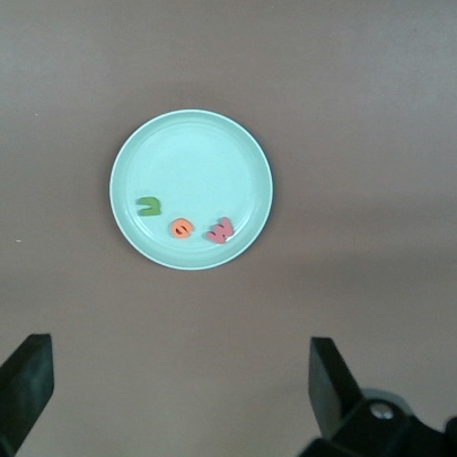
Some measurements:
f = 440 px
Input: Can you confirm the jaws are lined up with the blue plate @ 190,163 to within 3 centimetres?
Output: No.
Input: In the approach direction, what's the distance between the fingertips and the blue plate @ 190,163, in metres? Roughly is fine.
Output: Approximately 0.39 metres.
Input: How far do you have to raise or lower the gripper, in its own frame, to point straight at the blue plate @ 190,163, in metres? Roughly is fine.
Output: 0.05 metres up.
